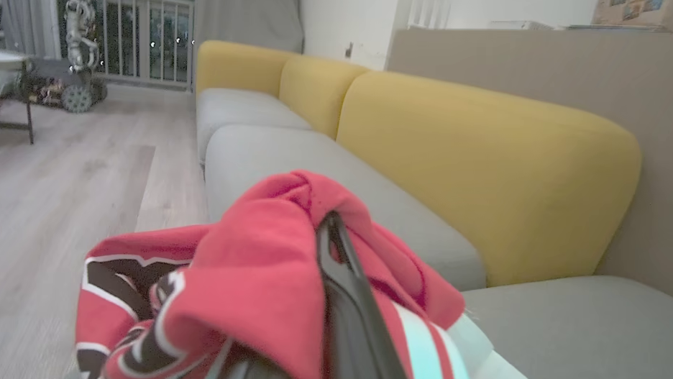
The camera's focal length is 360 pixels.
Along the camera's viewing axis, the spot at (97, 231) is 1.23 metres out.
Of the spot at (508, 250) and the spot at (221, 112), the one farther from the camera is the spot at (221, 112).
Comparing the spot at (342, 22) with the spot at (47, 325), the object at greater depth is the spot at (342, 22).
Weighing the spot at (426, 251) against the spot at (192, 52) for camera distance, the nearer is the spot at (426, 251).
